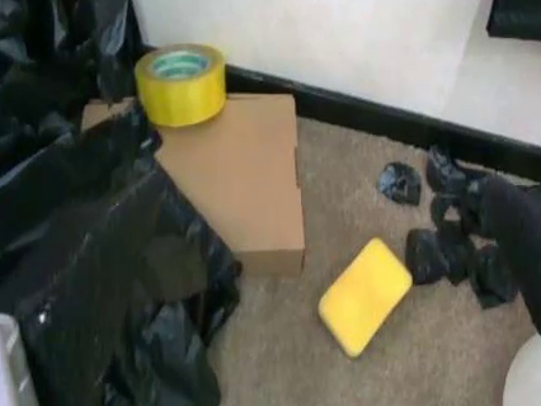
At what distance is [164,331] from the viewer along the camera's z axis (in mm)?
404

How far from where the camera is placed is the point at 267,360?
0.50 metres

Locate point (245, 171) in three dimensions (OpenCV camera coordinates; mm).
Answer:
(-30, -31, 540)

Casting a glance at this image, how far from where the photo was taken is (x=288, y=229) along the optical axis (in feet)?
1.67

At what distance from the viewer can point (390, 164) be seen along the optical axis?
0.61 meters

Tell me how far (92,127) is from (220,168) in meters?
0.18

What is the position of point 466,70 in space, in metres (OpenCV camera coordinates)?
(0.257, -0.129, 0.517)

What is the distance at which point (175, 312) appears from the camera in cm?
40.5

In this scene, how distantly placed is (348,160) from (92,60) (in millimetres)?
372

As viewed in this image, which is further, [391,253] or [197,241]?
[391,253]

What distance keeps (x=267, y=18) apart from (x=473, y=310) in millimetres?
399

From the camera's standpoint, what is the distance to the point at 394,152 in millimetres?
619

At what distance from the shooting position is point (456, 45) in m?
0.50

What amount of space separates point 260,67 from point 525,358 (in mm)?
449

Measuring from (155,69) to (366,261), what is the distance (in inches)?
13.75

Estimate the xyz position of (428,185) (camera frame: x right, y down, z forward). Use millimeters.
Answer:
(238, -19, 601)

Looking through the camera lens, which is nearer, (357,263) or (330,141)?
(357,263)

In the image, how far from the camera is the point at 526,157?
1.879ft

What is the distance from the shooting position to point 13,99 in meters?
0.47

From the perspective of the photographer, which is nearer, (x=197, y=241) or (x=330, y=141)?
(x=197, y=241)

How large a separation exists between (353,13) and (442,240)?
26.4cm
